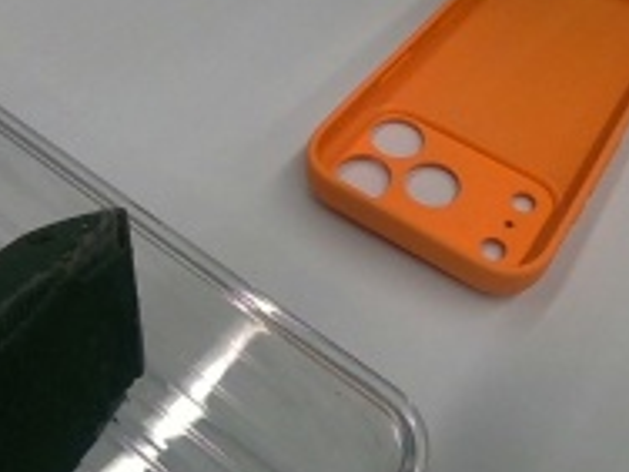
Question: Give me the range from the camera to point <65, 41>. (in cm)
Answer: About 25.0 centimetres.

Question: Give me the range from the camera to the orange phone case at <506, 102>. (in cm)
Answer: About 23.2 centimetres.

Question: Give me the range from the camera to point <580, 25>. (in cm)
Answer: About 25.5 centimetres.

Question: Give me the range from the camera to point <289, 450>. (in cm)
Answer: About 17.5 centimetres.

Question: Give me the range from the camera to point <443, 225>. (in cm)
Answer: About 20.6 centimetres.

